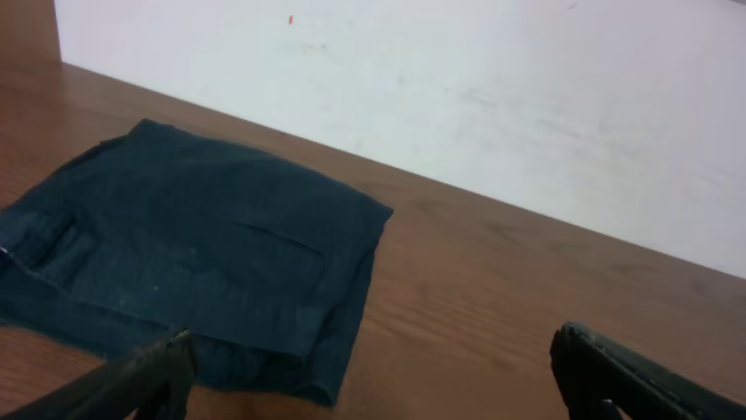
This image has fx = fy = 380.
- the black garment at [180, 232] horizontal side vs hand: left
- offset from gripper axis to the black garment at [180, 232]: 14 centimeters left; 7 centimeters down
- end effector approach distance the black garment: 17 centimeters
